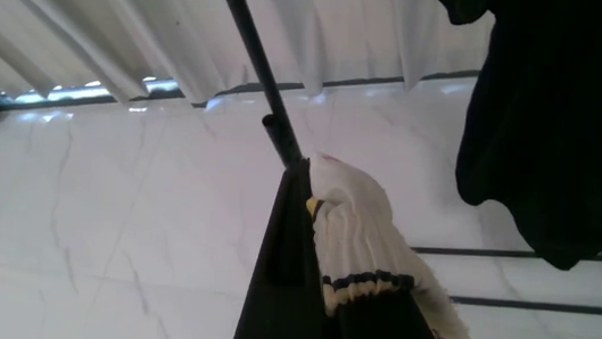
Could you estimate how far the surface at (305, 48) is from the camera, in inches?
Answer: Close to 57.8 in.
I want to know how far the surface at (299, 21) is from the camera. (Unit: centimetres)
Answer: I'd estimate 139.0 cm.
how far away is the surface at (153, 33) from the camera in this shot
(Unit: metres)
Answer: Maybe 1.442 m.
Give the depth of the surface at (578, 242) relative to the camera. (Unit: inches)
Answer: Roughly 24.7 in.
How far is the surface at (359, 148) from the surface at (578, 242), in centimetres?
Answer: Looks like 86.3 cm.
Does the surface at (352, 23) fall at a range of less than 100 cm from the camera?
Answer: no
